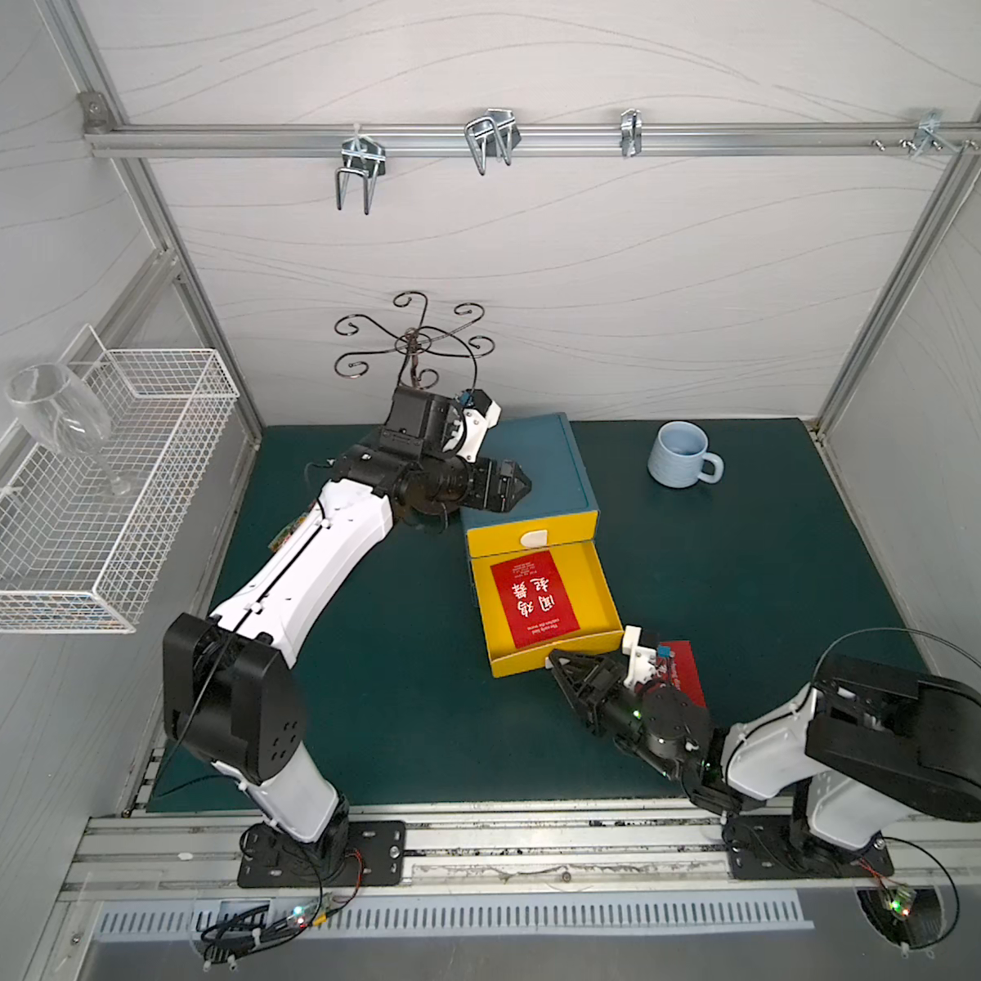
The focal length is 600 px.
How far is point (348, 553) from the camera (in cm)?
54.2
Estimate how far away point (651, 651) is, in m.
0.791
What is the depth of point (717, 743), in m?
0.686
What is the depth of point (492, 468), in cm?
72.7
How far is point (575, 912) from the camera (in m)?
0.717
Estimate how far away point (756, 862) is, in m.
0.747
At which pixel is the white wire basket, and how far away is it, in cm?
(46, 536), 67.3 cm
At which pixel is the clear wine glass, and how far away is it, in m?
(62, 414), 0.673 m
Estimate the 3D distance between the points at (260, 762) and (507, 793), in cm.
43.7
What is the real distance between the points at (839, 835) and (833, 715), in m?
0.204
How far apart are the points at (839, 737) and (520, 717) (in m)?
0.478
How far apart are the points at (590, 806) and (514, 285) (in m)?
0.803
